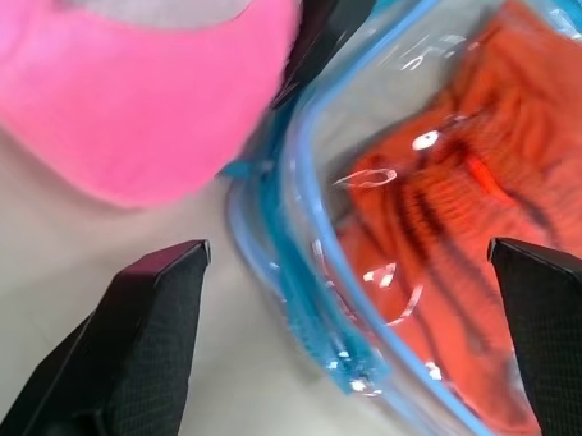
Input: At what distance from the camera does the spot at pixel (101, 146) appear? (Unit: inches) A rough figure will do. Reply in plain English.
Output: From where the picture was taken, the spot at pixel (101, 146) is about 5 inches away.
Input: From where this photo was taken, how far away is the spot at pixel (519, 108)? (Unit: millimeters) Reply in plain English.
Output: From the viewpoint of this photo, the spot at pixel (519, 108) is 206 millimeters away.
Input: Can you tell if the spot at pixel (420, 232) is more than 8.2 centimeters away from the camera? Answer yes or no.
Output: yes
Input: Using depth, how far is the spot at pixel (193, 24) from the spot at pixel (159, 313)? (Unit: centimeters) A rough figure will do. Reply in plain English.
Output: The distance separating the spot at pixel (193, 24) and the spot at pixel (159, 313) is roughly 9 centimeters.
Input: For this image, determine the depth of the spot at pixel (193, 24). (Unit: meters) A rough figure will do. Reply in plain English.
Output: The spot at pixel (193, 24) sits 0.13 meters from the camera.
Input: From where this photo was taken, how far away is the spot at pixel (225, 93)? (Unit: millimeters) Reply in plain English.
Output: Seen from the camera, the spot at pixel (225, 93) lies at a depth of 138 millimeters.
